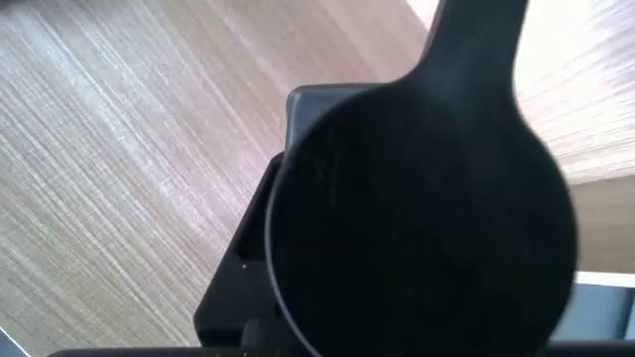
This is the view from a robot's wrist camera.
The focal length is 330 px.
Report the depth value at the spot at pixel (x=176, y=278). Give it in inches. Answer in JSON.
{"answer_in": 9.4}
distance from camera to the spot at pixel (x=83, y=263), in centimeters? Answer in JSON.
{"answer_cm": 21.9}
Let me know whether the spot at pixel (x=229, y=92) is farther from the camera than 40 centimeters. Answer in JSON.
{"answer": false}
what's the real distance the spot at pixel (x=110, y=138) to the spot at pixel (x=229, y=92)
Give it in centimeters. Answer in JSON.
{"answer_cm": 10.0}
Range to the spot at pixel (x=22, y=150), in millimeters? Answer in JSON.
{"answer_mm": 217}
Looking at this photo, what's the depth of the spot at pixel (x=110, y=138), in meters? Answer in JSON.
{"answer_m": 0.240}
